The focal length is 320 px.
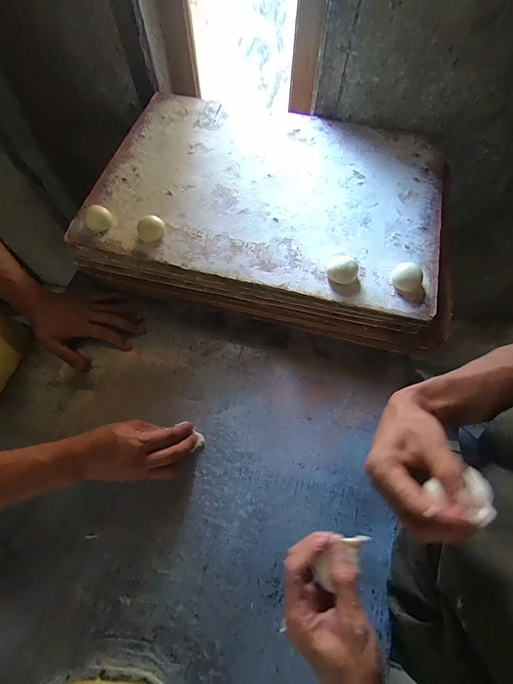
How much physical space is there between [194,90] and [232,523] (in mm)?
916

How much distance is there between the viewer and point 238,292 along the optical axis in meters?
0.524

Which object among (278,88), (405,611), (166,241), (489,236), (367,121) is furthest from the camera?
(489,236)

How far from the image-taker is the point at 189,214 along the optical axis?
1.838 feet

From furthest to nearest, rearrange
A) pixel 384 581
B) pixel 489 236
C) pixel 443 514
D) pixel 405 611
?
1. pixel 489 236
2. pixel 384 581
3. pixel 405 611
4. pixel 443 514

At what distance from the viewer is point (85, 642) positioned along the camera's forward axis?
384 millimetres

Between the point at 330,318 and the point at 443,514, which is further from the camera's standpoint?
the point at 330,318

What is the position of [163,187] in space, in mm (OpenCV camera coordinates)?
(-171, -285, 592)

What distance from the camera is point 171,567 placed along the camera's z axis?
419mm

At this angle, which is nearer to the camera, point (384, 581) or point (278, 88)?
point (384, 581)

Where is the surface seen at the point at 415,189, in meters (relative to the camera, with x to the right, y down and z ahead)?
(0.287, -0.275, 0.579)

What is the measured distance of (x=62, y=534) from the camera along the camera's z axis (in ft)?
1.419

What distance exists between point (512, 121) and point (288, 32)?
18.94 inches

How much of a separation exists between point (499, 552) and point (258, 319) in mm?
419

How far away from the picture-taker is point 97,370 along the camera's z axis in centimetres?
53.8

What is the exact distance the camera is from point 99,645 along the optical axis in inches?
15.02

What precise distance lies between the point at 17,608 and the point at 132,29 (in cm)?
99.2

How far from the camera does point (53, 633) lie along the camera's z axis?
15.37 inches

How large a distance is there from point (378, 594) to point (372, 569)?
0.086 ft

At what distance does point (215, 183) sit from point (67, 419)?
47.8 centimetres

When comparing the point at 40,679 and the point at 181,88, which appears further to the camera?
the point at 181,88

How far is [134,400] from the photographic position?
1.702ft

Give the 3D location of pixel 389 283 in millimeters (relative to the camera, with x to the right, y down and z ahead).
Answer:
(202, -89, 488)
